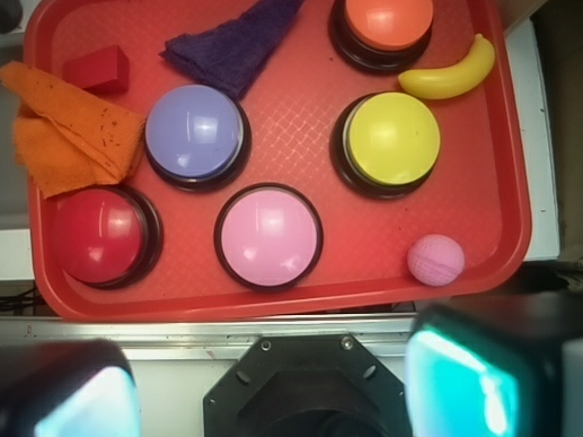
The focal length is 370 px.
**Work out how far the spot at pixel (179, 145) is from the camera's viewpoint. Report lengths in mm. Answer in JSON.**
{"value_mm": 278}

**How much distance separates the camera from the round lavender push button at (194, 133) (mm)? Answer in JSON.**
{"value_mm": 278}

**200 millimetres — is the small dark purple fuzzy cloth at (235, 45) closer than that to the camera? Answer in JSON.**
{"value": false}

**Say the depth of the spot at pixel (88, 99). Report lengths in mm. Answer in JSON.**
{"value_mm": 279}

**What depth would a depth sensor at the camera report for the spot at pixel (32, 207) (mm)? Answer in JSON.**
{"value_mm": 285}

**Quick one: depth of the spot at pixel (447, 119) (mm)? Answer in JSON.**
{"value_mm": 323}

